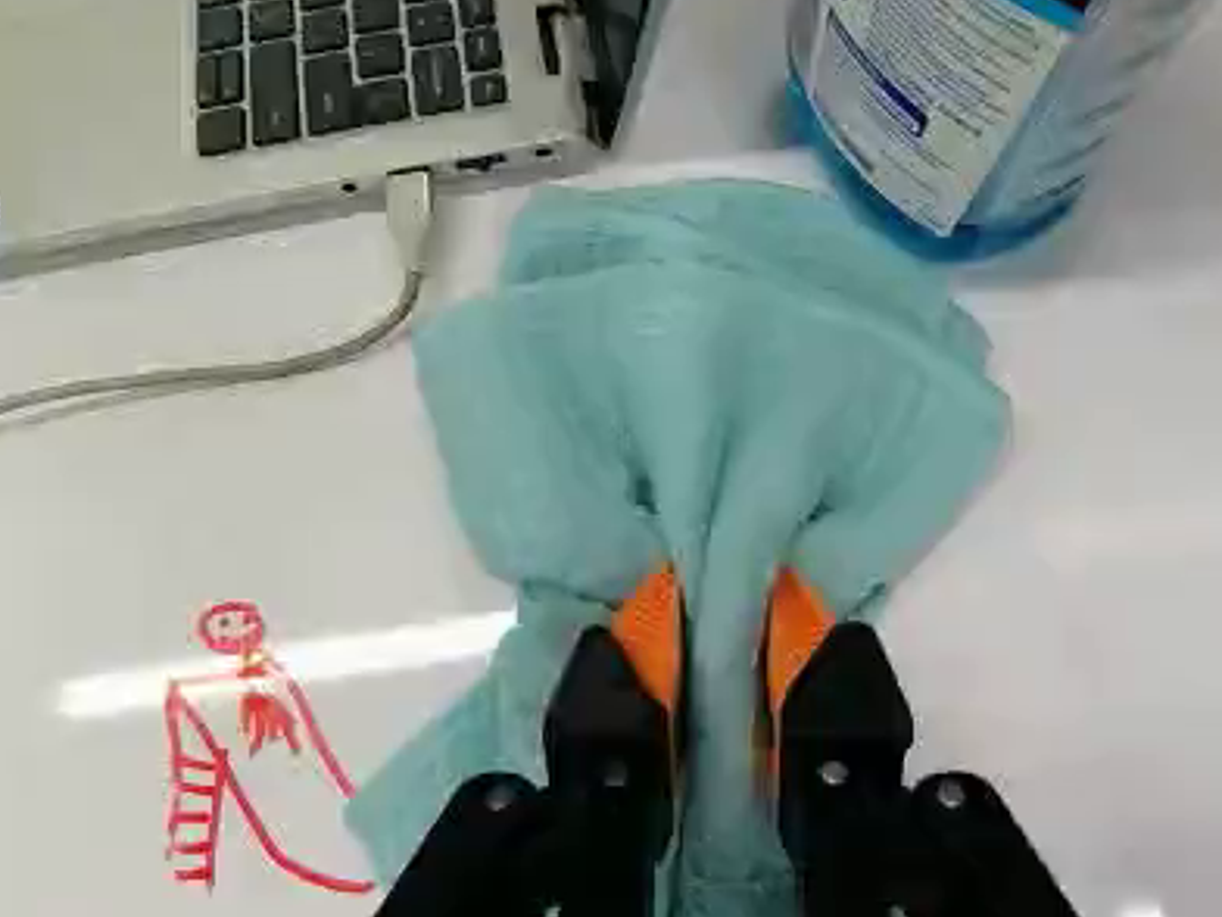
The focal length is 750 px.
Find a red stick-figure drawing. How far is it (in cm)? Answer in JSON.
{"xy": [272, 712], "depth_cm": 20.6}
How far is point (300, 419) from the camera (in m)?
0.23
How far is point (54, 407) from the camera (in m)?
0.23
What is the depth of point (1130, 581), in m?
0.21
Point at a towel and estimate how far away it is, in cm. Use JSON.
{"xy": [709, 378], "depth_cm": 18.1}
